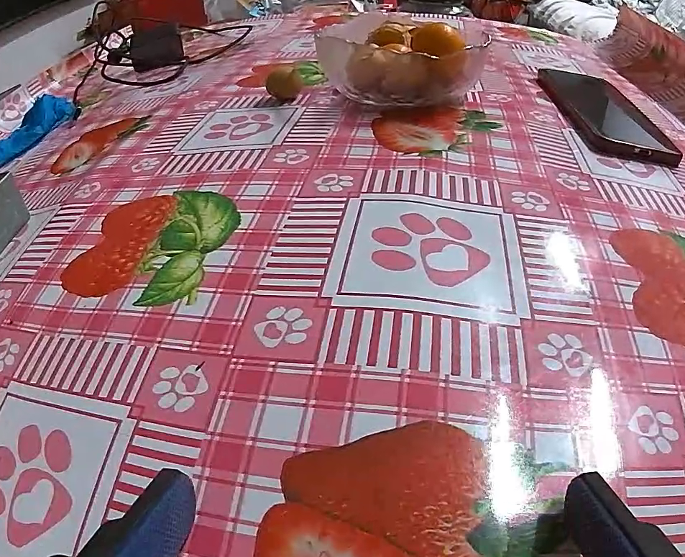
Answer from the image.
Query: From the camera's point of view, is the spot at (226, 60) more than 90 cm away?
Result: No.
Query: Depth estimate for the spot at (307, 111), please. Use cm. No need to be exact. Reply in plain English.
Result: Approximately 29 cm.
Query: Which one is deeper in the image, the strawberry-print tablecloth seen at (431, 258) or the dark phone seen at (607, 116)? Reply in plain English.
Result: the dark phone
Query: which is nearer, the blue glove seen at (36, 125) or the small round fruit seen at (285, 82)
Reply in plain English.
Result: the small round fruit
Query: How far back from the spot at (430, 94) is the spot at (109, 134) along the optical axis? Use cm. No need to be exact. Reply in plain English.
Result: The gap is 4 cm.
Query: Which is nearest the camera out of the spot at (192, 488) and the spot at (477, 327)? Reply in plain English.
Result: The closer one is the spot at (192, 488).
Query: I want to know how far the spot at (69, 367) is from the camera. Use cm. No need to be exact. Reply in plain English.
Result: It's about 14 cm away.
